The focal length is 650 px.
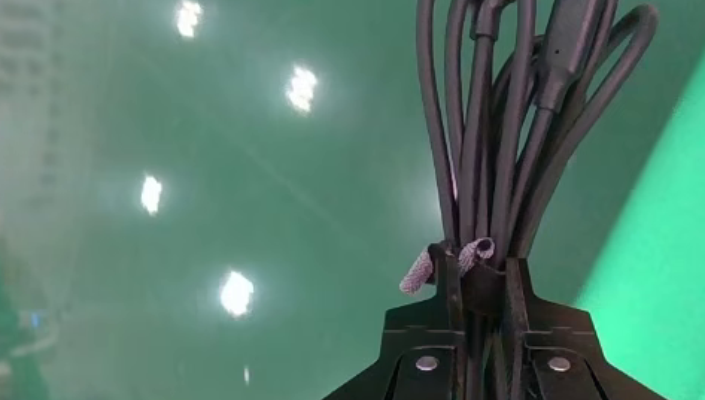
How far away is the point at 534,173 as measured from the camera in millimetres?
156

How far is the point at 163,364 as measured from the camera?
1.03m

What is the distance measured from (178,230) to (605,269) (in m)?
0.66

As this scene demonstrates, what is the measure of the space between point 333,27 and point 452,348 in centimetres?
61.7

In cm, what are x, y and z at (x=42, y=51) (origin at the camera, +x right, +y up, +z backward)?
(-56.4, 26.9, -132.6)

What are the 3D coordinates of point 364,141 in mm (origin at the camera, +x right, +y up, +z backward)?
(15, 59, -673)

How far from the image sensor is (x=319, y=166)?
0.72m

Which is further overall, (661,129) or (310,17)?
(310,17)

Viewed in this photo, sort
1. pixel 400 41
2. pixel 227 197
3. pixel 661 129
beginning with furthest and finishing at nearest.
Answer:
pixel 227 197
pixel 400 41
pixel 661 129

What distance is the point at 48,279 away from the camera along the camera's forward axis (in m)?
1.38

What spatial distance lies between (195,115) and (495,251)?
0.81 meters

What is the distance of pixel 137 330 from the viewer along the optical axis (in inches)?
42.90

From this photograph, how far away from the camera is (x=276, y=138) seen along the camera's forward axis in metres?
0.78

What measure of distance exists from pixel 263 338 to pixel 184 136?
306 millimetres

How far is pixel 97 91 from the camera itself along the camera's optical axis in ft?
3.77

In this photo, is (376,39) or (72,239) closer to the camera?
(376,39)

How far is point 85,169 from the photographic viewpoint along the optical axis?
1.20 m

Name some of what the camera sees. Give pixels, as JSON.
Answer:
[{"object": "cable", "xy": [514, 99]}]
